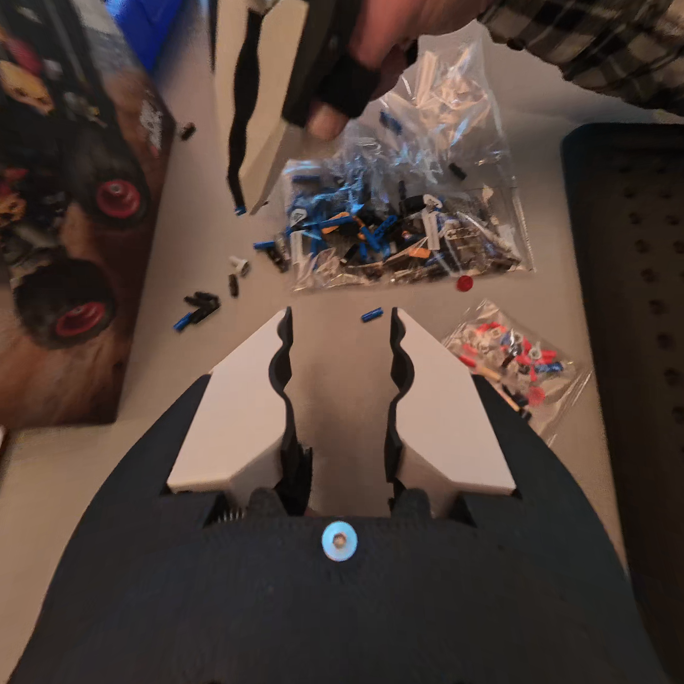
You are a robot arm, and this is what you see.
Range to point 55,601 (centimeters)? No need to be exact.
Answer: roughly 5 centimeters
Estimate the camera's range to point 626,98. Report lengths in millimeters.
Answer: roughly 195 millimeters
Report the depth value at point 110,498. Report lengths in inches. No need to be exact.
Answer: roughly 2 inches
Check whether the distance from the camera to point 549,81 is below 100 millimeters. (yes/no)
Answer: no
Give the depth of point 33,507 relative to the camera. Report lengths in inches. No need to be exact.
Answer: roughly 7 inches
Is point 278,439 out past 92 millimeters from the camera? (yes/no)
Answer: no
